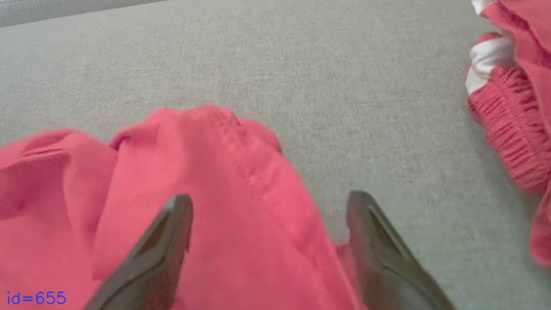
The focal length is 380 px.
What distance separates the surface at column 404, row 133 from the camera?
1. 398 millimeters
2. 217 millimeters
2
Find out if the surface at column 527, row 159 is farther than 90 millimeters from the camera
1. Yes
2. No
1
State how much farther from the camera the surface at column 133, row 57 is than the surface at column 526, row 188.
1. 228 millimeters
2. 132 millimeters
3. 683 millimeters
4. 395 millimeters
2
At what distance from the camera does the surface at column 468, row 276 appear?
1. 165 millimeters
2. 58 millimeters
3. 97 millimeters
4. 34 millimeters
1
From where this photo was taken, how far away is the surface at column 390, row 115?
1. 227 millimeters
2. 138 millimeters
1
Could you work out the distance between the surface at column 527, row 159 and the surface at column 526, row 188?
12 millimeters.
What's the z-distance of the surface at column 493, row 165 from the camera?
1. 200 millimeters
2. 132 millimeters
1
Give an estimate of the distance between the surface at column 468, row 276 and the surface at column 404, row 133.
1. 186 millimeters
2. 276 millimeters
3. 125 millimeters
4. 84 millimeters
4
